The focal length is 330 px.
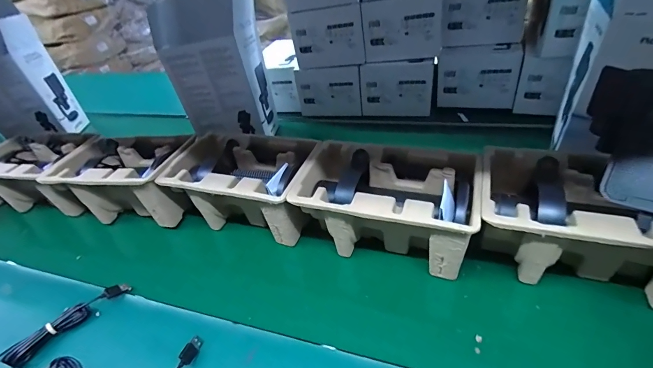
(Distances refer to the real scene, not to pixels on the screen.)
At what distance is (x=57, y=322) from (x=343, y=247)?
1.241ft

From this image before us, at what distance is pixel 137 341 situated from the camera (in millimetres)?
408

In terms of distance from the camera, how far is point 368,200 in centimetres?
38.4

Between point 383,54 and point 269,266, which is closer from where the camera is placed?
point 269,266

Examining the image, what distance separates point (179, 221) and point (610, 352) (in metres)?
0.612

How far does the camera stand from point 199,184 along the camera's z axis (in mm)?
462

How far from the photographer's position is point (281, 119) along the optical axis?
31.18 inches

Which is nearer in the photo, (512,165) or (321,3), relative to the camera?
(512,165)

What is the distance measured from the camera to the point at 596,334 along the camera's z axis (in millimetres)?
380

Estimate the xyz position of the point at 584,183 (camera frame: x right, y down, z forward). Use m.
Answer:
(0.299, 0.000, 0.376)

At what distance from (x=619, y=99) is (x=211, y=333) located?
0.592 m

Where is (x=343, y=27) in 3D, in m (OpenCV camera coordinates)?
(0.034, -0.306, 0.639)

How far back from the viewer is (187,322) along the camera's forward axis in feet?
1.351

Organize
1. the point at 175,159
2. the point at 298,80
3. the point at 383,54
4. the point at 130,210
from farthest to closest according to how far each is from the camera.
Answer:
the point at 298,80
the point at 383,54
the point at 130,210
the point at 175,159

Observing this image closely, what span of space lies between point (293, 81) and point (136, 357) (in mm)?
605

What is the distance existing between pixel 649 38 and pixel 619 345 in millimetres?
349

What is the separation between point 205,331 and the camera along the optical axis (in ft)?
1.303

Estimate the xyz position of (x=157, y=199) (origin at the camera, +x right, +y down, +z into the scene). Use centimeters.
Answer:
(-26.4, 2.3, 50.9)

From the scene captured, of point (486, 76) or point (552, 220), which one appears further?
point (486, 76)

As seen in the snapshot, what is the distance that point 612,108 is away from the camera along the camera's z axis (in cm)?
42.7

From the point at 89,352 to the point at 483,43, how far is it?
0.821 metres

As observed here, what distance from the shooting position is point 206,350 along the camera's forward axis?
1.234ft

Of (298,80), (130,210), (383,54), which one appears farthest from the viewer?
(298,80)
